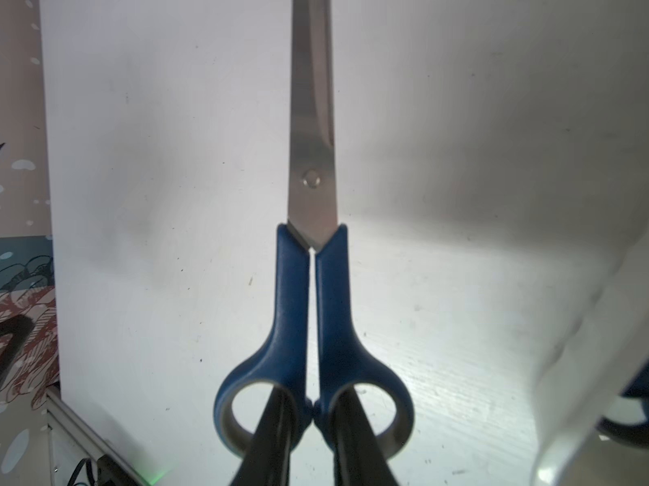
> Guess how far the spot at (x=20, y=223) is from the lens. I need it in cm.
41.4 centimeters
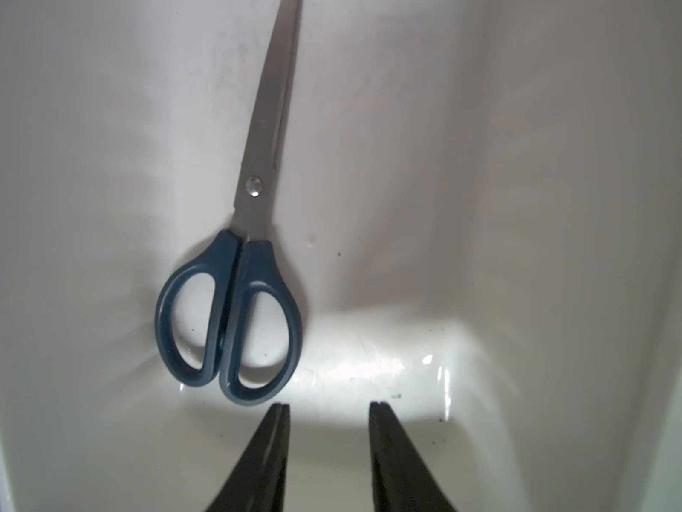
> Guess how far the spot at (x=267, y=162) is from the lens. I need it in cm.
11.4 centimeters
